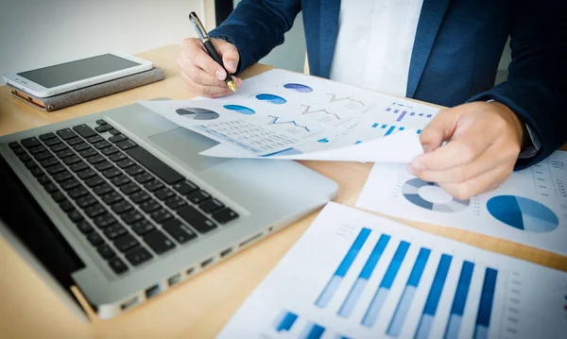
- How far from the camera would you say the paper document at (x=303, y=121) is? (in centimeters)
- 58.9cm
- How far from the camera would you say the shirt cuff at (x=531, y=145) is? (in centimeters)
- 52.9cm
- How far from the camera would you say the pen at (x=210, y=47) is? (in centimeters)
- 70.3cm
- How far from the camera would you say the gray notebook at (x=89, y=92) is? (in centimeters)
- 65.7cm
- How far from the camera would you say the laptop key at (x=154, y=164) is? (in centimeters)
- 47.5cm
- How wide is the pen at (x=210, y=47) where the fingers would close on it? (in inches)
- 0.5in
